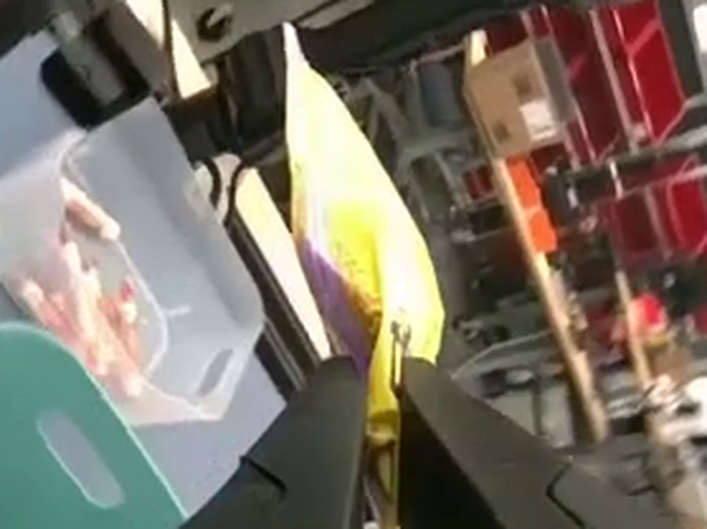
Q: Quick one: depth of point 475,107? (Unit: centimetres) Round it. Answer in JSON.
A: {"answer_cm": 287}
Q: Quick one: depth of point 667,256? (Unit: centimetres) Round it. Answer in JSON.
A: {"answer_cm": 455}
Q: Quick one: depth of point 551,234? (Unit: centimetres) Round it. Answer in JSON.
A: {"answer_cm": 330}
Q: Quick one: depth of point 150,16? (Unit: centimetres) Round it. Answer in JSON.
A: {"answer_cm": 73}
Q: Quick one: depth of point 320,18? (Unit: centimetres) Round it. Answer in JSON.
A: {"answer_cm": 60}
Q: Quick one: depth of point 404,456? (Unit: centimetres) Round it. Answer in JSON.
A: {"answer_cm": 9}
